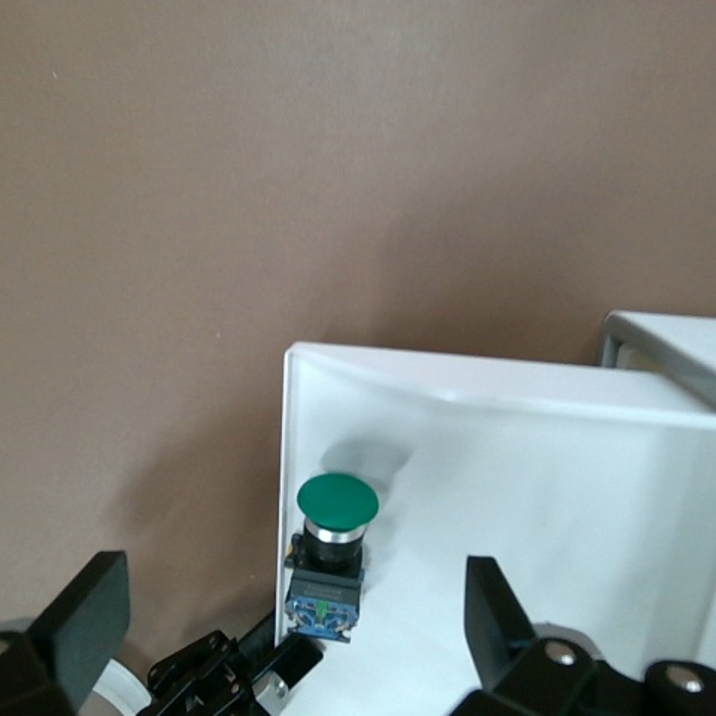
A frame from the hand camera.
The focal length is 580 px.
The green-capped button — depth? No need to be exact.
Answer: Around 272 mm.
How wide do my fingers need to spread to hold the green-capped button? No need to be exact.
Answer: Around 38 mm across.
